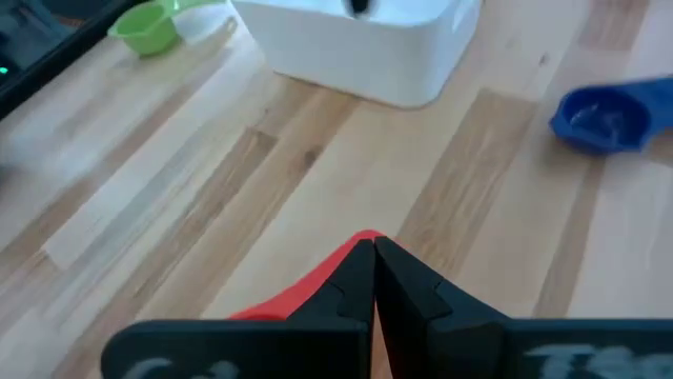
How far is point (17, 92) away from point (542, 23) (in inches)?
24.39

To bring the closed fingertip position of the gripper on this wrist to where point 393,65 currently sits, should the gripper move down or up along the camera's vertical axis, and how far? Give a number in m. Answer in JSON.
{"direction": "up", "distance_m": 0.120}

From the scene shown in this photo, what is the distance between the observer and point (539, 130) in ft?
0.929

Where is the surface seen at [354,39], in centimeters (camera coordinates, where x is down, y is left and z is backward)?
(-11.9, -1.2, -26.2)

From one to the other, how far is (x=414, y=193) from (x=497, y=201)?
6.3 centimetres

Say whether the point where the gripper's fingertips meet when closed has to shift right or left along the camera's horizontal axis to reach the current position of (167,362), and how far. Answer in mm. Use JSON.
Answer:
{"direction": "left", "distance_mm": 29}

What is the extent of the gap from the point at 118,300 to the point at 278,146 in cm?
18.3

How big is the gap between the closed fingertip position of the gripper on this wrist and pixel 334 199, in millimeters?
170

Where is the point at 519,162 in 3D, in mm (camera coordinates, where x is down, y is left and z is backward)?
(-25, -145, -272)

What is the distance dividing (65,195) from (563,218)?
0.449 meters

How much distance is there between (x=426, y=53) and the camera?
252mm

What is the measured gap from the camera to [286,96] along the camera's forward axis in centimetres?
34.8

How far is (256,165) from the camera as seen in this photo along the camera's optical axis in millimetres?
314

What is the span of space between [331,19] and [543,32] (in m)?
0.228

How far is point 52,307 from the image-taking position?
0.915ft

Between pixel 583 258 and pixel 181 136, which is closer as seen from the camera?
pixel 583 258

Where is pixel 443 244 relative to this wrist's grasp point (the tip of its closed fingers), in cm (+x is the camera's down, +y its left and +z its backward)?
(1.8, -6.5, -13.9)

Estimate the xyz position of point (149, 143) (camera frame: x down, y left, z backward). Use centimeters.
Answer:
(-5.2, 19.9, -35.5)

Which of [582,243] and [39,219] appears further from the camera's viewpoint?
[39,219]

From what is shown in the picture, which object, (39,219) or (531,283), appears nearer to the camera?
(531,283)

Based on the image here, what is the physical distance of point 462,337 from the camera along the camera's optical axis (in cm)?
4.6

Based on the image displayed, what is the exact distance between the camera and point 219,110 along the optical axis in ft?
1.167

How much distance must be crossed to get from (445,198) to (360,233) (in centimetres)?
7.3

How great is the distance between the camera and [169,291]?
0.270 meters

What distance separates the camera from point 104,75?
0.433 m
